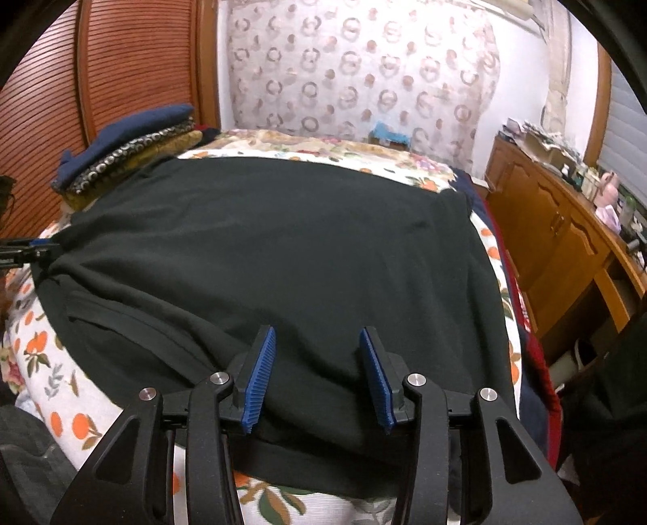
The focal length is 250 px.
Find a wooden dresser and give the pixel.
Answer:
(545,225)

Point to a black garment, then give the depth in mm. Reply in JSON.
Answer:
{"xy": [282, 242], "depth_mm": 189}

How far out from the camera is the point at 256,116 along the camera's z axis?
6.342 ft

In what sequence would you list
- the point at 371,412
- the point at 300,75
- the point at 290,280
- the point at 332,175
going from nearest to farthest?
the point at 371,412 → the point at 290,280 → the point at 332,175 → the point at 300,75

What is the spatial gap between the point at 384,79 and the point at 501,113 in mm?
1010

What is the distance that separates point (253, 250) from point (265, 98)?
2230mm

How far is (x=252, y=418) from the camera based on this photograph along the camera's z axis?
2.70 inches

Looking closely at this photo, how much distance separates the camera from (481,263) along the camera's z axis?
0.183 metres

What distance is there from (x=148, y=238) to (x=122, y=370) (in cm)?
12.9

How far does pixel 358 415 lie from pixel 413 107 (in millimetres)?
2117

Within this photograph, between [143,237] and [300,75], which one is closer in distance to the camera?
[143,237]

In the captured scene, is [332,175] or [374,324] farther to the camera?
[332,175]

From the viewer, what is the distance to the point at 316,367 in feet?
0.382

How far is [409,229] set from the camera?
0.677 ft

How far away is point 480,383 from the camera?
0.385 ft

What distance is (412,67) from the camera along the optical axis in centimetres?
133.7

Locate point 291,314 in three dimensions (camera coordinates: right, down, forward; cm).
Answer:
(-1.4, 2.6, 13.6)

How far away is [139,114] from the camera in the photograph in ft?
0.977

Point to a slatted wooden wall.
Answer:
(41, 120)

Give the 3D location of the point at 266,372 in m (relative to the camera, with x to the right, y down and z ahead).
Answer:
(-0.021, 0.043, 0.096)
